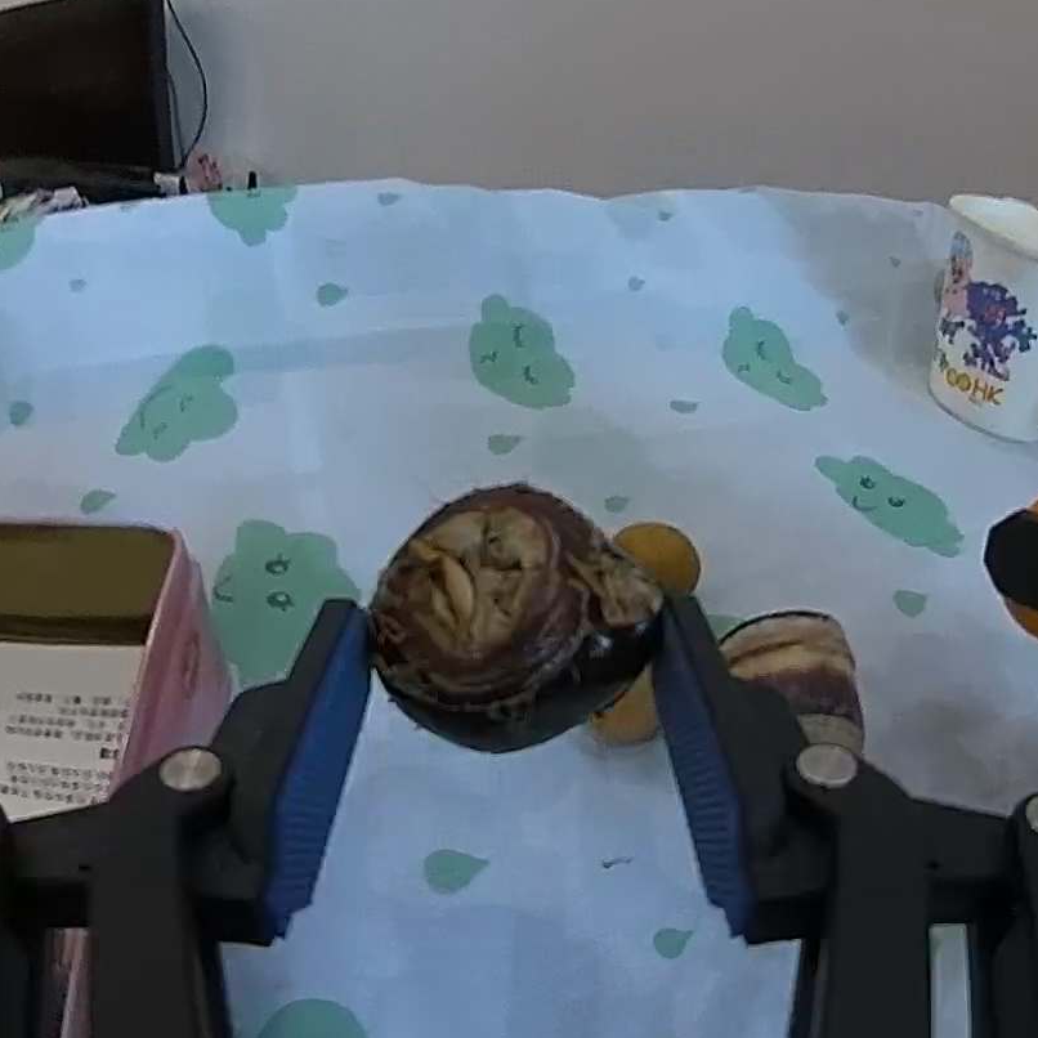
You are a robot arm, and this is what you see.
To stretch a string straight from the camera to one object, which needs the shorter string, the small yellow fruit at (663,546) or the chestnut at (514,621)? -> The chestnut
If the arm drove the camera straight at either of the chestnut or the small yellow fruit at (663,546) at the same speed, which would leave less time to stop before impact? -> The chestnut
